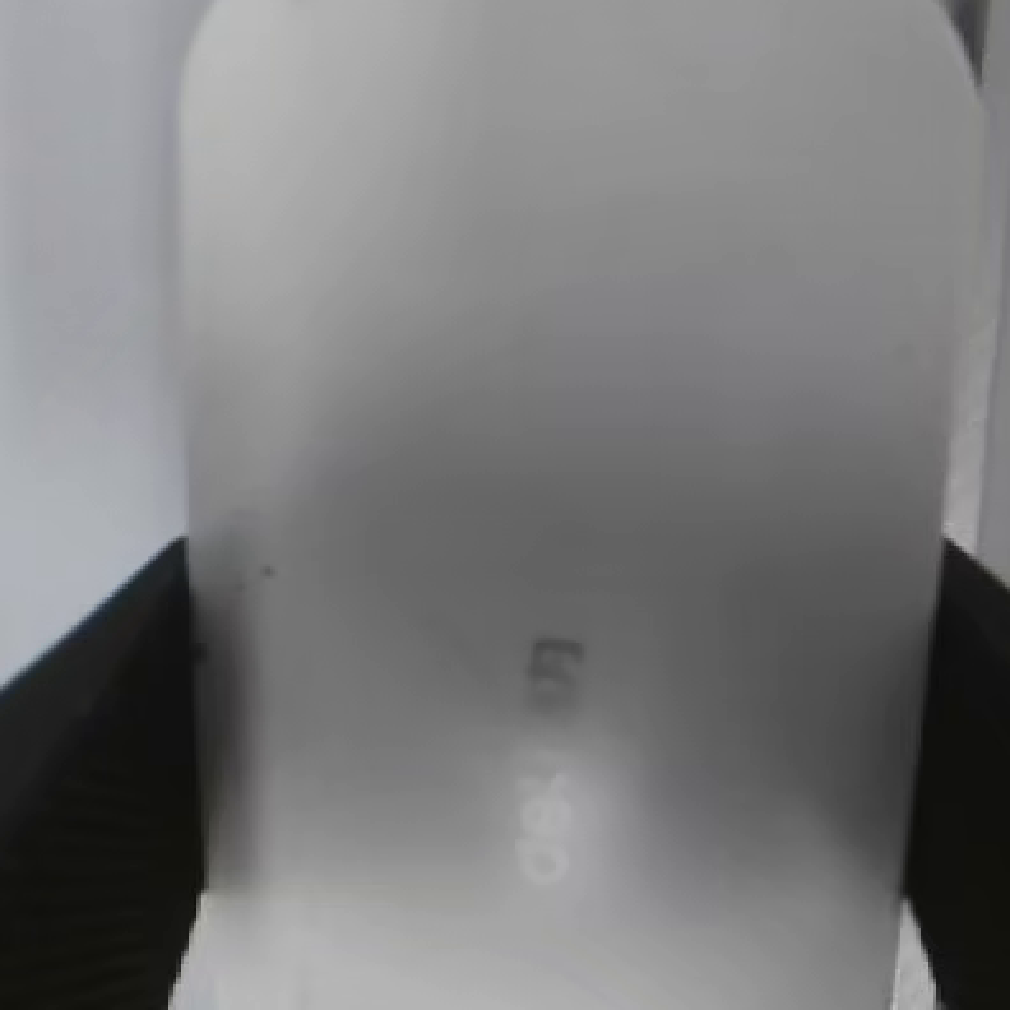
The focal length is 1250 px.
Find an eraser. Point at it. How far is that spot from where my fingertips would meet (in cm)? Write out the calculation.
Where the fingertips would meet: at (549, 613), depth ≈ 12.1 cm
Eraser: at (570, 427), depth ≈ 9.5 cm
Ahead = object depth − fingertip depth = 9.5 − 12.1 = -2.6 cm
Right of the fingertips ≈ 0.2 cm
Down from the fingertips ≈ -2.0 cm
Total distance = √(ahead² + right² + down²) = √((-2.6)² + 0.2² + (-2.0)²) = 3.3 cm
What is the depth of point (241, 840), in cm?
10.3
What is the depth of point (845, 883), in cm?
10.3
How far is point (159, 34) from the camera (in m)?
0.148
